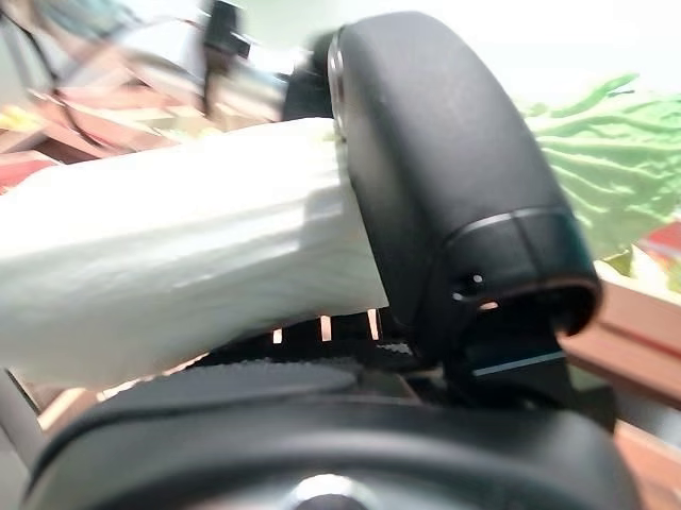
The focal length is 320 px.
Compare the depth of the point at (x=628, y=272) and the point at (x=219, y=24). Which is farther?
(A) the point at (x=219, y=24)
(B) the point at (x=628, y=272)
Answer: B
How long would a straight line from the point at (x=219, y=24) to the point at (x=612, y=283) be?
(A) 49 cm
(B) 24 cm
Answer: A
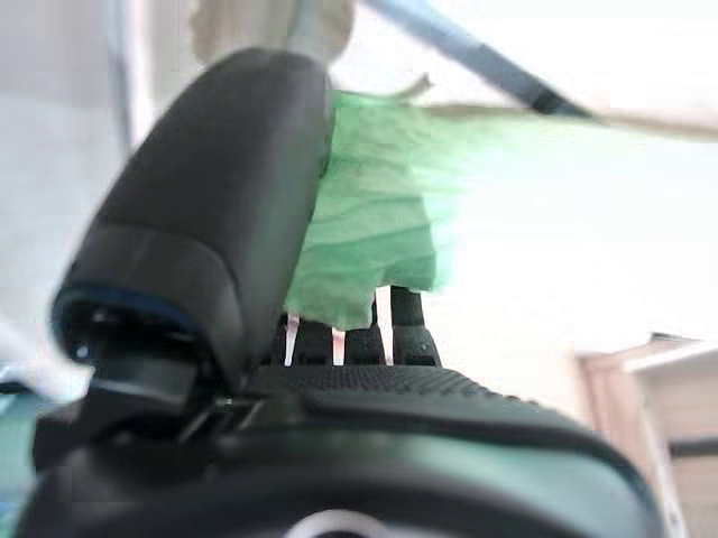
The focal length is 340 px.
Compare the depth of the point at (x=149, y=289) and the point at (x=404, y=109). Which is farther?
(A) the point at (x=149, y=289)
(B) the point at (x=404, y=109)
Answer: B
